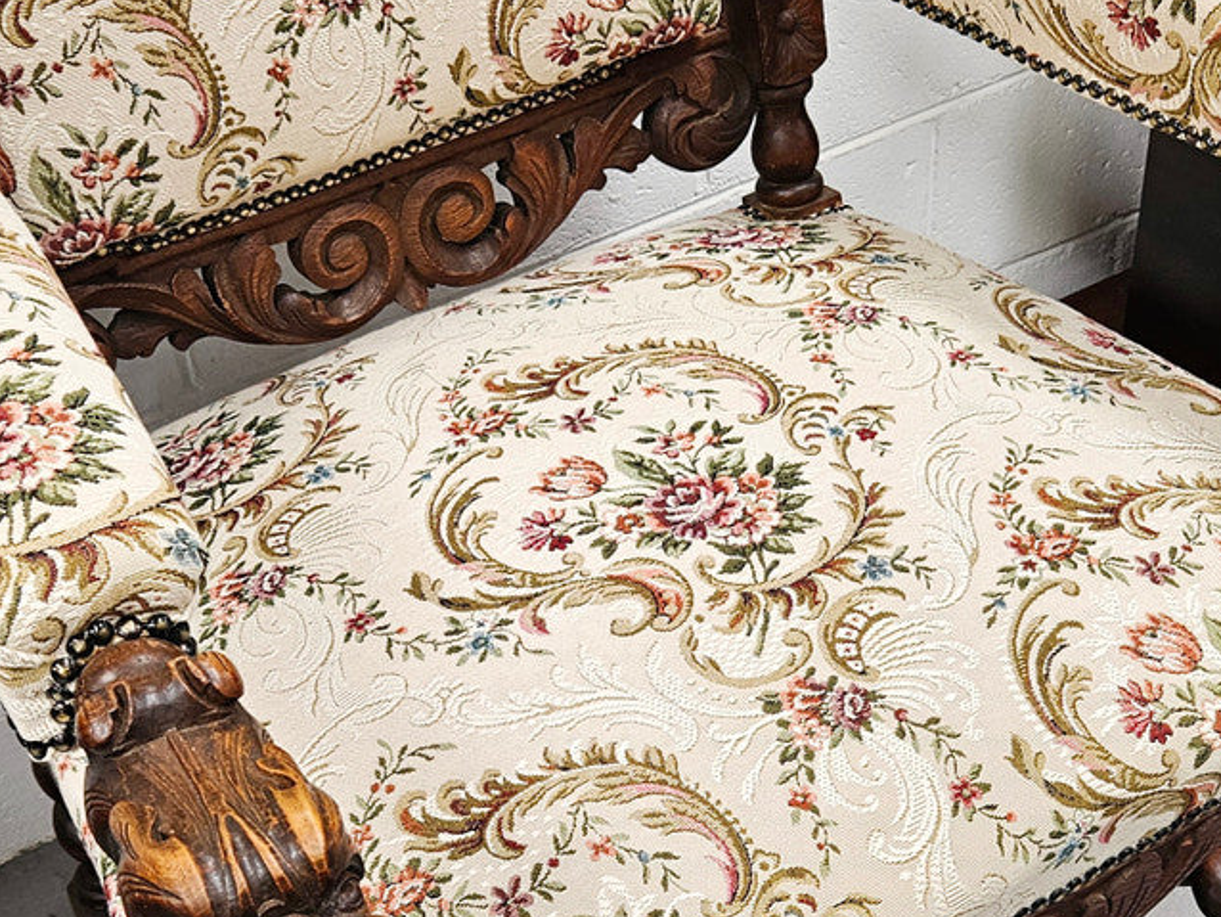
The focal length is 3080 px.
The carved scroll detail located at (420, 217) lies at roughly 1.86 meters from the camera.
A ruler laid along the carved scroll detail located at (420, 217) would read about 0.42 meters.
